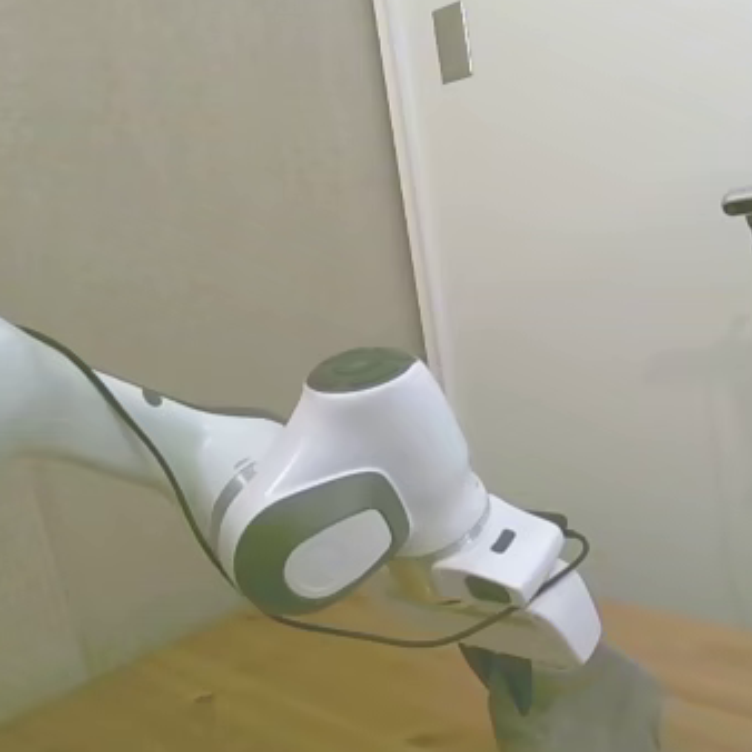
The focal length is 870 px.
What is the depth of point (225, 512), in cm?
53.7
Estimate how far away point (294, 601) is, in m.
0.53
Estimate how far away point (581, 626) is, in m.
0.62
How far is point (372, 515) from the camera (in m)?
0.53
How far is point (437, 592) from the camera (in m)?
0.61
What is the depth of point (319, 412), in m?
0.53
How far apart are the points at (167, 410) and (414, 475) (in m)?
0.17
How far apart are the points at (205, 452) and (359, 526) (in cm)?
13.8
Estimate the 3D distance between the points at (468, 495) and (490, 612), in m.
0.10
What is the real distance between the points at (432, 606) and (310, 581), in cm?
16.5
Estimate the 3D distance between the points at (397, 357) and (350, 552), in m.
0.13
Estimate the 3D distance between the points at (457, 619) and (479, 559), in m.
0.10
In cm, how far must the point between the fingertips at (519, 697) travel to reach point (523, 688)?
2.2
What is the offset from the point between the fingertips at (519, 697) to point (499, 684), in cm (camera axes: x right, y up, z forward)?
-1.7, 1.7, -2.3
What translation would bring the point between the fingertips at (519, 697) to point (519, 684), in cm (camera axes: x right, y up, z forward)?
-0.1, 1.9, -2.8
